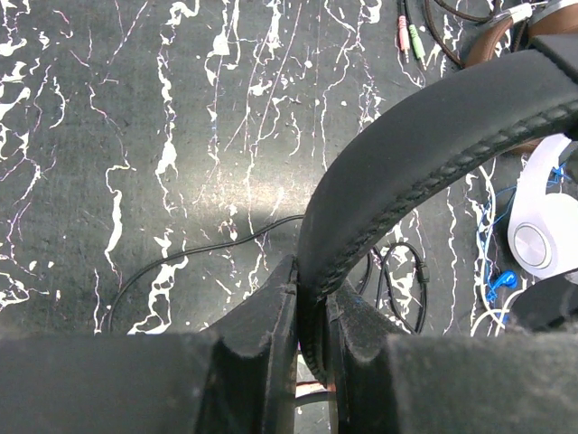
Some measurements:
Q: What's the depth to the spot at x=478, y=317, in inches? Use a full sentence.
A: In camera coordinates, the spot at x=478, y=317 has a depth of 15.8 inches.
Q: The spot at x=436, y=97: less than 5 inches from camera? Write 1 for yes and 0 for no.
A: 1
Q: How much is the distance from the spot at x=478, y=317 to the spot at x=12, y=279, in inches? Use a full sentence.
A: In the real scene, the spot at x=478, y=317 and the spot at x=12, y=279 are separated by 16.6 inches, point to point.
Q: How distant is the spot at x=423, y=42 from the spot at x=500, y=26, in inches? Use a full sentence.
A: The straight-line distance between the spot at x=500, y=26 and the spot at x=423, y=42 is 3.0 inches.
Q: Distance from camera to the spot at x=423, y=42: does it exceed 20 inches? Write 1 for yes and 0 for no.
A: 0
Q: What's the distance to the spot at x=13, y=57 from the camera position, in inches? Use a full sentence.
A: The spot at x=13, y=57 sits 12.1 inches from the camera.
